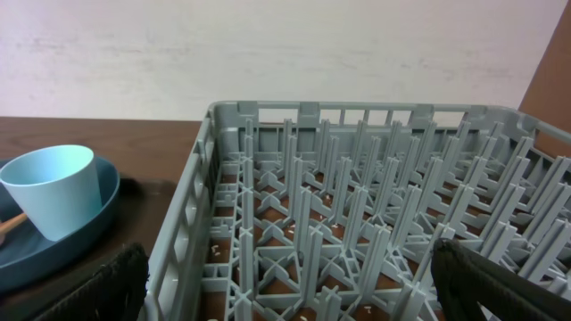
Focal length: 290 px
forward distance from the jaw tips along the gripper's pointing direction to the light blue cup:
16.1 centimeters
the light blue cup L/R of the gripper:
Left
